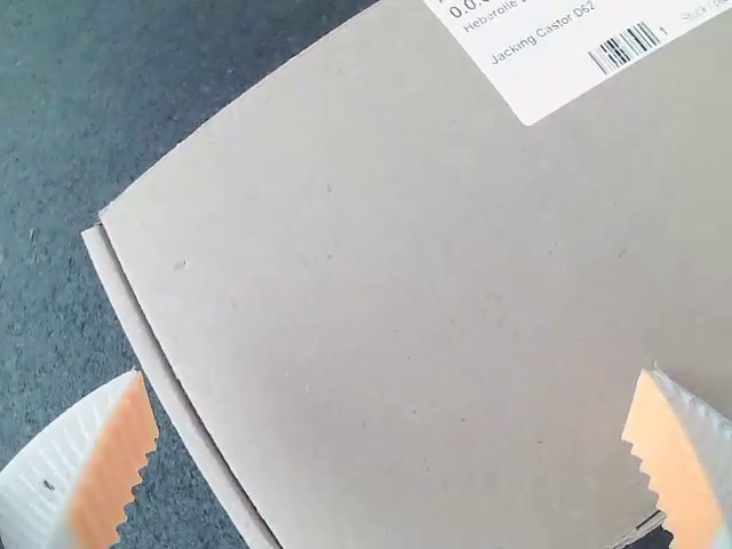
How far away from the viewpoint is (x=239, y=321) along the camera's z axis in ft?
0.421

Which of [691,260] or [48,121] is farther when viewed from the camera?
[48,121]

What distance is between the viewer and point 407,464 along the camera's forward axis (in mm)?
120

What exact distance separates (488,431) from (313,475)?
3.6cm

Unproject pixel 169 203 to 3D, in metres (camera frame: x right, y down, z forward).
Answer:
(-0.051, -0.019, 0.136)

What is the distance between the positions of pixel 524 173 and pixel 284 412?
0.223ft

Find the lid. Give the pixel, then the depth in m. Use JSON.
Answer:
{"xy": [389, 263], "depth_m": 0.125}

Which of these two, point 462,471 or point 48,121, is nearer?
point 462,471

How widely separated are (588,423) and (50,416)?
0.228m

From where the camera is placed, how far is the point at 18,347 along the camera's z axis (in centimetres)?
24.5

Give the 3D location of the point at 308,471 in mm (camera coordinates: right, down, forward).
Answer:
(-17, 38, 122)

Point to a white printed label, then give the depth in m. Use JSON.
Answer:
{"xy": [572, 52], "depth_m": 0.123}

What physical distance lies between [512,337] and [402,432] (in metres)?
0.028

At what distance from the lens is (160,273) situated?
0.134 m

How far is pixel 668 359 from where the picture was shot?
11.4 centimetres

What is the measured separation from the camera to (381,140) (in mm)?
128

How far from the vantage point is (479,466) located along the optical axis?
4.64 inches

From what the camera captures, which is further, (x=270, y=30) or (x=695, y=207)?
(x=270, y=30)

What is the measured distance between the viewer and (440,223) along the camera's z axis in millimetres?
124
